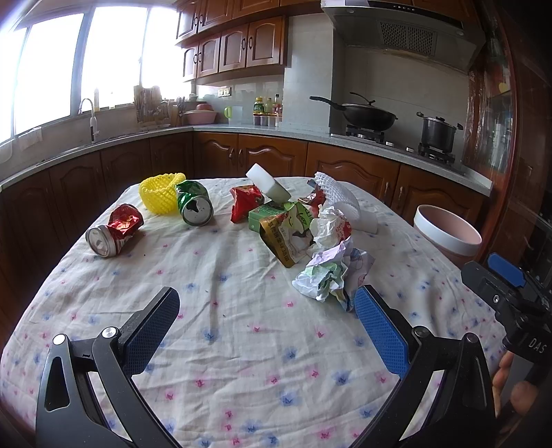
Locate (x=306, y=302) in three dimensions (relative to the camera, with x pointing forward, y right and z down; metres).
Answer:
(0.212, 0.043, 0.080)

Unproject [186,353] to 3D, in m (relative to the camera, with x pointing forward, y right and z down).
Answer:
(0.150, -0.068, 0.109)

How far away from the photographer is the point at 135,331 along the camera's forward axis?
6.5cm

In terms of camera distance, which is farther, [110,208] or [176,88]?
[176,88]

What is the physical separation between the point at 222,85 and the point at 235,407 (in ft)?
7.339

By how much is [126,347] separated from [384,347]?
0.341ft

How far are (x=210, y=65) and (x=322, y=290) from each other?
1.905m

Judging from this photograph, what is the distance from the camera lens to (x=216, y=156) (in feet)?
4.385

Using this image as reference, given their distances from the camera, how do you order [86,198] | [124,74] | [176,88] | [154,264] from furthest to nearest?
[176,88] > [124,74] > [86,198] > [154,264]

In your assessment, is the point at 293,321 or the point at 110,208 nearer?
the point at 293,321

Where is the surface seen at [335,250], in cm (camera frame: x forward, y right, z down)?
(18.6, 6.4, 2.1)

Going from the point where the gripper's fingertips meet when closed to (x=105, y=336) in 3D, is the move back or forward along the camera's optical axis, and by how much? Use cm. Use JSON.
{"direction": "back", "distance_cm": 7.3}

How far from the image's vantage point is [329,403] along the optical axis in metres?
0.115

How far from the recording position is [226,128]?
120.8 centimetres

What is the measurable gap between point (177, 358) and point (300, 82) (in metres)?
1.438

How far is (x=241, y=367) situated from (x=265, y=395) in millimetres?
32

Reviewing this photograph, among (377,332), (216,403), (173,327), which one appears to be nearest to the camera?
(377,332)

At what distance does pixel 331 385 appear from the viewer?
0.129 metres

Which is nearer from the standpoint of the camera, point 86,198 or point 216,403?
point 216,403

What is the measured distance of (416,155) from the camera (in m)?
0.753

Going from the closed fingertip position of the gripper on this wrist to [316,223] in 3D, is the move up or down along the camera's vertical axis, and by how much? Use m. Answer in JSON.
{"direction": "up", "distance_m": 0.039}

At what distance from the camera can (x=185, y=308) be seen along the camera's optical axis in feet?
0.637

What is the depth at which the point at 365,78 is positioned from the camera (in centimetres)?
104.3

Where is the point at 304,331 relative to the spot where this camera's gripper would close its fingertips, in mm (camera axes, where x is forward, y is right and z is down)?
(49, 37, 63)

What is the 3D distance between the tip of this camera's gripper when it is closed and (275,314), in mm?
85

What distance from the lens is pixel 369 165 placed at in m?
0.831

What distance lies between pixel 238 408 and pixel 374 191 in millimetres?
953
